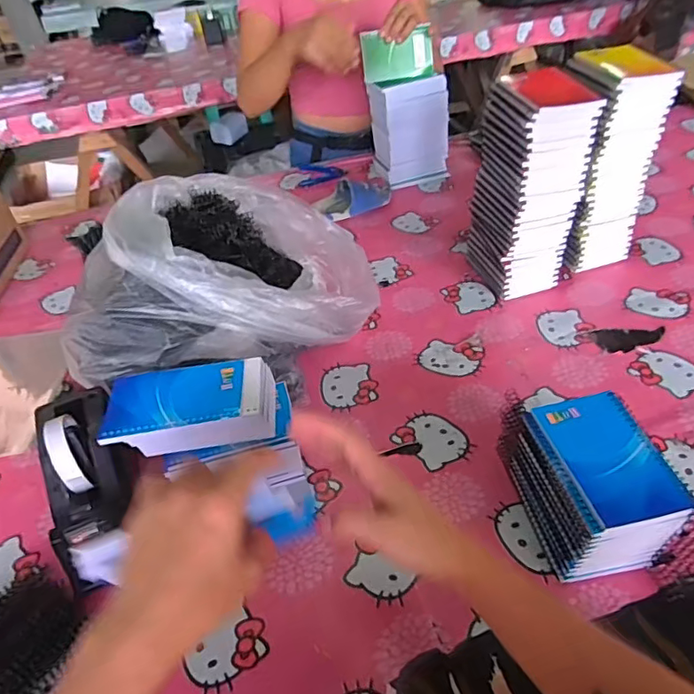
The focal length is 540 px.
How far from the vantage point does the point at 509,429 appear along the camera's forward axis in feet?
1.828

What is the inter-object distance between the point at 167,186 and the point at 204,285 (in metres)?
0.213

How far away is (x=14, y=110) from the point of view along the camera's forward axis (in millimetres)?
1998

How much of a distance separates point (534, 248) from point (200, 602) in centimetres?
65.7

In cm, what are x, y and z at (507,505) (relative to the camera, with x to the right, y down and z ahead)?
(17.3, 17.1, 56.5)

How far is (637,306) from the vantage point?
2.611 feet

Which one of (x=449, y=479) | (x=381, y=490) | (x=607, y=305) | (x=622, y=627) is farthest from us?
(x=607, y=305)

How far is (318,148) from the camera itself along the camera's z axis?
1308 mm

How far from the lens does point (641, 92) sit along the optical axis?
0.686m

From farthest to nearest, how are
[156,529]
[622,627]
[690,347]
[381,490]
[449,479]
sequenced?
1. [690,347]
2. [449,479]
3. [622,627]
4. [381,490]
5. [156,529]

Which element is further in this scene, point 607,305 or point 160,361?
point 607,305

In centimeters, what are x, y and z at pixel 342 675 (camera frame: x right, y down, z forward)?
(-0.4, 28.8, 45.8)

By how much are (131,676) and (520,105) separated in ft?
2.207

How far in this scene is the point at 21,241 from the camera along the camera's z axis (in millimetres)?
1117

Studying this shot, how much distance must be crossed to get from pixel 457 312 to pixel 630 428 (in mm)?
380

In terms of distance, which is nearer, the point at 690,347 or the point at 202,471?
the point at 202,471

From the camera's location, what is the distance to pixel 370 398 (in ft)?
2.307

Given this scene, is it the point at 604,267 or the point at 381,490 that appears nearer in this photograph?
the point at 381,490

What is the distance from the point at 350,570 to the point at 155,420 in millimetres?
240

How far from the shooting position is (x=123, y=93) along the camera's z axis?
1990 millimetres

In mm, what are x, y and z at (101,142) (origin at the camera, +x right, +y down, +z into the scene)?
(-927, -771, 2099)

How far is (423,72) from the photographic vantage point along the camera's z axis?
3.535 ft

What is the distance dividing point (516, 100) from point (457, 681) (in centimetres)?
63.0
